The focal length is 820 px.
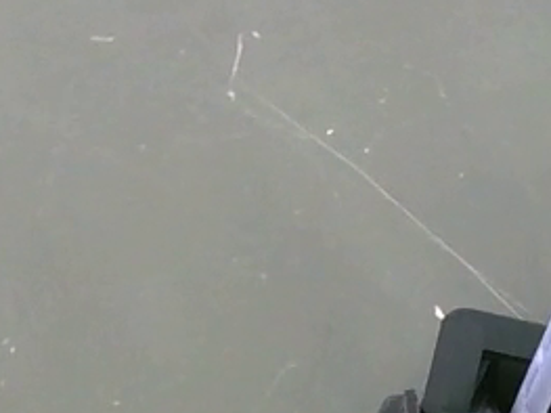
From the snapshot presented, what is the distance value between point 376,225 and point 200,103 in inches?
4.38

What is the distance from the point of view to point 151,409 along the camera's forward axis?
34.3cm

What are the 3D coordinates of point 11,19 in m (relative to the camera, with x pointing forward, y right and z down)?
(0.470, -0.133, -0.094)

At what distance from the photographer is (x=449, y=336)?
133 mm

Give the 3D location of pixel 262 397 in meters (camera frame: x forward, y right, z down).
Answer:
(0.337, -0.005, 0.078)

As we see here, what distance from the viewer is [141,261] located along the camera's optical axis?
38.1 cm

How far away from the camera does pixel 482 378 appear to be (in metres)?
0.134

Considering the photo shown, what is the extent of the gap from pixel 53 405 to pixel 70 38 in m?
0.196

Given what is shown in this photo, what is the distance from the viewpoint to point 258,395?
0.337 meters

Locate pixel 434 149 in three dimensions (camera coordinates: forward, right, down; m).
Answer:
(0.384, 0.075, -0.027)

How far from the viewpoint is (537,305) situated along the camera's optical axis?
0.335 meters

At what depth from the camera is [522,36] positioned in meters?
0.410

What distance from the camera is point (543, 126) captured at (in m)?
0.380

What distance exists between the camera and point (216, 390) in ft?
1.122

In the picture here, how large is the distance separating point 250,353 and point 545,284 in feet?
0.426

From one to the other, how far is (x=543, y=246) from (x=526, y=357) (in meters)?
0.233
